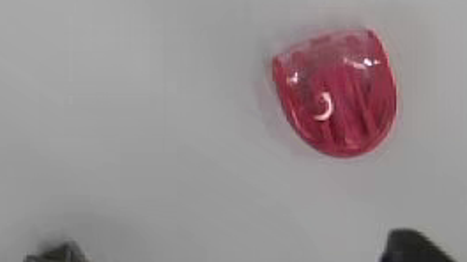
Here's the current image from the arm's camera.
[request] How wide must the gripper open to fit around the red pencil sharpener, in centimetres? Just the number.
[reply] 4
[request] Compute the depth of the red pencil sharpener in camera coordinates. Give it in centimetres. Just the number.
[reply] 28
